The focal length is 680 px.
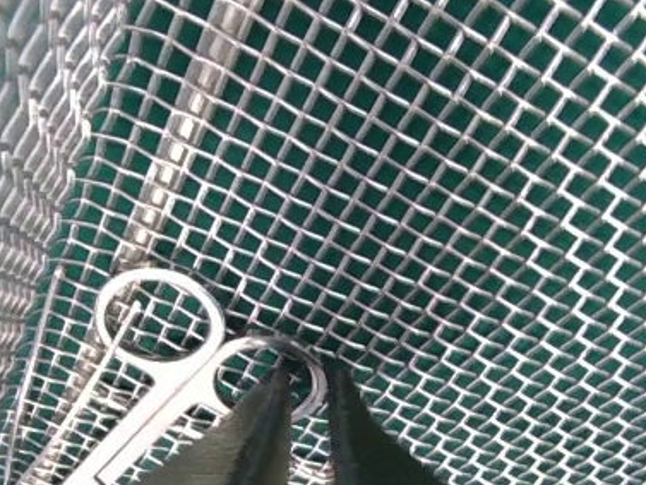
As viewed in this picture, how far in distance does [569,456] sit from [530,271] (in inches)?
2.36

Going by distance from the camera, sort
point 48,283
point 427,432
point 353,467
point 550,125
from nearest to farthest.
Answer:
point 353,467
point 550,125
point 48,283
point 427,432

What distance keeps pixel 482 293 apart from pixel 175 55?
73 millimetres

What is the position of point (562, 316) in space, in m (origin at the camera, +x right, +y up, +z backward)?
(0.050, -0.015, -0.138)

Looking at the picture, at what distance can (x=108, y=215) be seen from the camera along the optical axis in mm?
131

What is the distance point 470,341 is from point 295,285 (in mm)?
40

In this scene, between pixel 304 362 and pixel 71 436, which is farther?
pixel 71 436

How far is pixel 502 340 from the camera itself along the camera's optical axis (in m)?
0.14

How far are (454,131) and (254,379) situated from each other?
0.07 m

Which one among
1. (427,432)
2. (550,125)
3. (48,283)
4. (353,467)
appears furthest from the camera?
(427,432)

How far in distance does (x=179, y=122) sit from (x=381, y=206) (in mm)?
39

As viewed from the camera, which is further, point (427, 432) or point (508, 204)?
point (427, 432)

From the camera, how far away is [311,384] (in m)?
0.15

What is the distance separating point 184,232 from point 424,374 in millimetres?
61

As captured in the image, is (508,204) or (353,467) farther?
(508,204)

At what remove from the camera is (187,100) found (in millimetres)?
118

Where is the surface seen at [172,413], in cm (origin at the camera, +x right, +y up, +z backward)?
(-3.6, -4.1, -15.9)

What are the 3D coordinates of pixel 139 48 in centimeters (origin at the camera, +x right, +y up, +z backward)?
(-3.0, 3.1, -11.3)

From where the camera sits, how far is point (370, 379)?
0.15 meters

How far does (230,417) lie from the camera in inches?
4.28

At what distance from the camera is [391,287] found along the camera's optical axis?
136 mm

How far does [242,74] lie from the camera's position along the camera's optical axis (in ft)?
0.38

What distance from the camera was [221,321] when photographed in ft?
0.46
